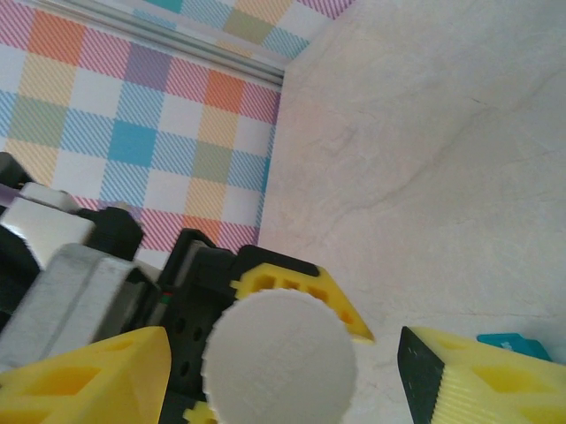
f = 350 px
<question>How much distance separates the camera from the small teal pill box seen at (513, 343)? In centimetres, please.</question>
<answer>22.4 centimeters.</answer>
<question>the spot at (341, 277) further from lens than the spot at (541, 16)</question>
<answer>Yes.</answer>
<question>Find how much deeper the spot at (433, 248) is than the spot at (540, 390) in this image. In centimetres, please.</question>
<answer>27.4 centimeters.</answer>
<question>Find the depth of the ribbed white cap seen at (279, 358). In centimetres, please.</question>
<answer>9.2 centimeters.</answer>
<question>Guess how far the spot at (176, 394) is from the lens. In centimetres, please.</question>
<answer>13.8 centimeters.</answer>
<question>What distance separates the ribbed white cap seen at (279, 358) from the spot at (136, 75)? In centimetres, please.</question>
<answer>80.0 centimeters.</answer>
